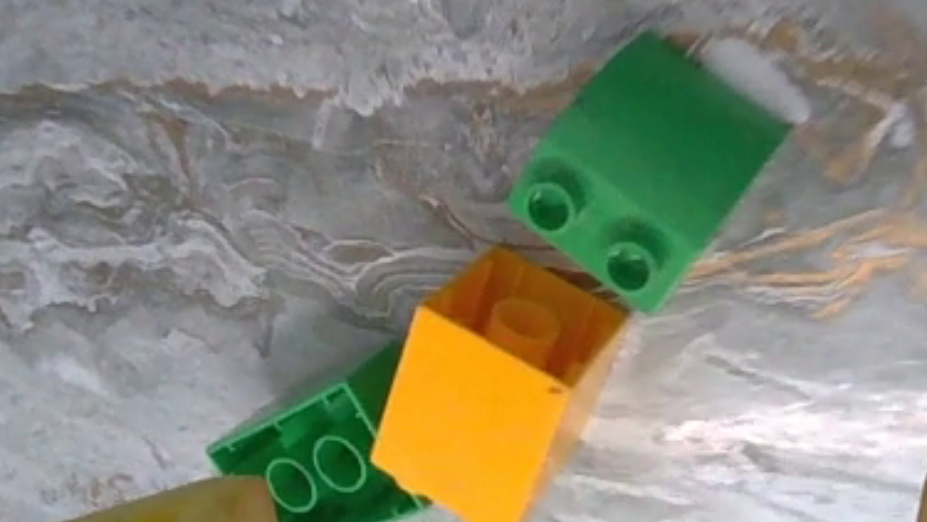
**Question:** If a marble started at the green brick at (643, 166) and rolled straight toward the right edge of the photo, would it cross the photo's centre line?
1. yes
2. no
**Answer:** 2

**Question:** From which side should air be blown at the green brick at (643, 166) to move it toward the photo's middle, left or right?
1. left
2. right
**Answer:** 2

